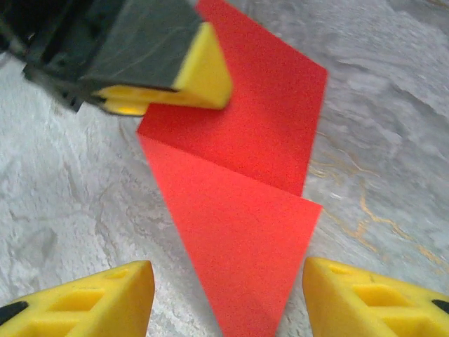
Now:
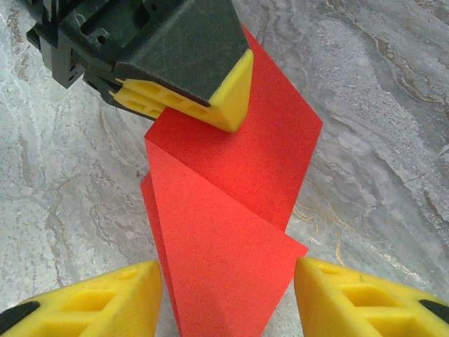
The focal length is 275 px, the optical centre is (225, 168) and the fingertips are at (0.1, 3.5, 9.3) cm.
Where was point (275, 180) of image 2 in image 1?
[282, 145]
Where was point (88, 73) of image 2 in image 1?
[76, 96]
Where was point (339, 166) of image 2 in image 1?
[354, 112]
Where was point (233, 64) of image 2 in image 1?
[189, 42]
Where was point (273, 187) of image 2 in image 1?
[282, 152]
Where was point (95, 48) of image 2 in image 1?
[57, 72]
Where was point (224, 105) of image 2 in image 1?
[193, 85]
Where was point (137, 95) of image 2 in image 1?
[121, 101]
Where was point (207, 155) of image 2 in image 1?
[202, 137]
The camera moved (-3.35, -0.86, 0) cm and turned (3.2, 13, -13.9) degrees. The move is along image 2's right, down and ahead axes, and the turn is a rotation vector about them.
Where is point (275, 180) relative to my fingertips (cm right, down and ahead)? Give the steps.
In image 1: (282, 145)
Lens distortion: small
With the camera's turn undone = (282, 145) rotated by (-3.2, -13, 13.9) degrees = (221, 167)
Parallax in x = 221 - 275 = -54 px
Pixels from centre = 221 - 225 = -4 px
Depth = (focal length · move right - pixels from centre · move ahead) / parallax = (275 · (-3.35) - (-4) · 0) / (-54) = (-921.25 - 0) / (-54) = -921.25 / (-54) = 17.1 cm
Right of the camera = (x - centre x) · depth / focal length = (275 - 225) · 17.1 / 275 = 3.1 cm
Down from the camera = (y - centre y) · depth / focal length = (180 - 168) · 17.1 / 275 = 0.7 cm
From the fingertips = (right, down, depth) - fingertips = (3.1, 0.7, 17.1) - (0.1, 3.5, 9.3) = (3.0, -2.8, 7.8) cm
Between the fingers? no
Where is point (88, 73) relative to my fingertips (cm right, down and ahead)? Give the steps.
In image 1: (76, 96)
Lens distortion: small
With the camera's turn undone = (76, 96) rotated by (-3.2, -13, 13.9) degrees = (12, 56)
Parallax in x = 12 - 88 = -76 px
Pixels from centre = 12 - 225 = -213 px
Depth = (focal length · move right - pixels from centre · move ahead) / parallax = (275 · (-3.35) - (-213) · 0) / (-76) = (-921.25 - 0) / (-76) = -921.25 / (-76) = 12.1 cm
Right of the camera = (x - centre x) · depth / focal length = (88 - 225) · 12.1 / 275 = -6.0 cm
Down from the camera = (y - centre y) · depth / focal length = (73 - 168) · 12.1 / 275 = -4.2 cm
From the fingertips = (right, down, depth) - fingertips = (-6.0, -4.2, 12.1) - (0.1, 3.5, 9.3) = (-6.1, -7.7, 2.8) cm
Between the fingers? no
